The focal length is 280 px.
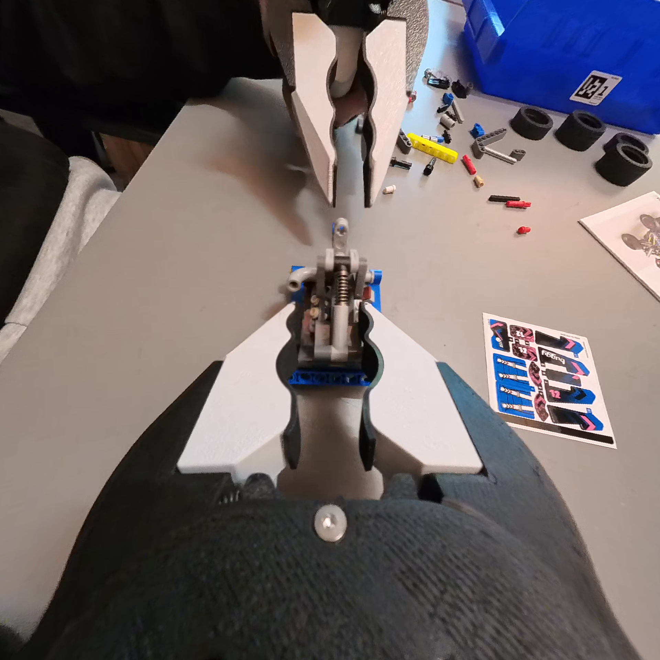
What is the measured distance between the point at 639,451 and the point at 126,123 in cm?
52.4

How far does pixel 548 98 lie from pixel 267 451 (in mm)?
523

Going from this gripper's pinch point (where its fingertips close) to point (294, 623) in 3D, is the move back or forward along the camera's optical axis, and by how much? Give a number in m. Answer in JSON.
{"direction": "back", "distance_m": 0.113}

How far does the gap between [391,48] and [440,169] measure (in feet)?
0.43

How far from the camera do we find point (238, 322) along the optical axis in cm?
17.1

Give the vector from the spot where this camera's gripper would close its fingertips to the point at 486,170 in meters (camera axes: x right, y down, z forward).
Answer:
(0.160, -0.149, 0.131)

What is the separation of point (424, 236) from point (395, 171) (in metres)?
0.08

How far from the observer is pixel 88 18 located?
0.700 feet

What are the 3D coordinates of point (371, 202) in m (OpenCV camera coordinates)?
(0.027, -0.083, 0.179)

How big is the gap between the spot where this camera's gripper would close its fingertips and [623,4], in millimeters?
437

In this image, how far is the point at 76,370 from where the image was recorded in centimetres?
14.5

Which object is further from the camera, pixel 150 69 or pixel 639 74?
pixel 639 74

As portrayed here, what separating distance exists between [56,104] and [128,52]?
108 mm

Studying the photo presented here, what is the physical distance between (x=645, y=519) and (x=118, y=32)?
1.629 feet

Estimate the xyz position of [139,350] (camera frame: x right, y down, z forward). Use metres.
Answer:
(-0.106, 0.011, 0.154)

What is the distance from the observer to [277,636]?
3.8cm

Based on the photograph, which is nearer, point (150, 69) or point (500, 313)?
point (500, 313)

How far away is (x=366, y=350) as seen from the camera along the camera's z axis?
0.346 feet

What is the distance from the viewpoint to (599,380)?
0.20 m

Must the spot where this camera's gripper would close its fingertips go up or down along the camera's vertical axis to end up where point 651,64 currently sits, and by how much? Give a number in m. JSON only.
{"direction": "up", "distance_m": 0.286}

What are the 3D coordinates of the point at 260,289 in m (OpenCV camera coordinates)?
(-0.046, -0.026, 0.183)

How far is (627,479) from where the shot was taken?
16.8cm

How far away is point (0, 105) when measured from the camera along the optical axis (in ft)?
0.89

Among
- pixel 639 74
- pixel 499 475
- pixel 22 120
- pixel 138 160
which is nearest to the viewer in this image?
pixel 499 475

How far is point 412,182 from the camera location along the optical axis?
257 mm

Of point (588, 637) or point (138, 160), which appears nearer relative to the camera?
point (588, 637)

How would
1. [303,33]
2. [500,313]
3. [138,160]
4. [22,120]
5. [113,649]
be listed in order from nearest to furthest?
[113,649]
[303,33]
[500,313]
[22,120]
[138,160]
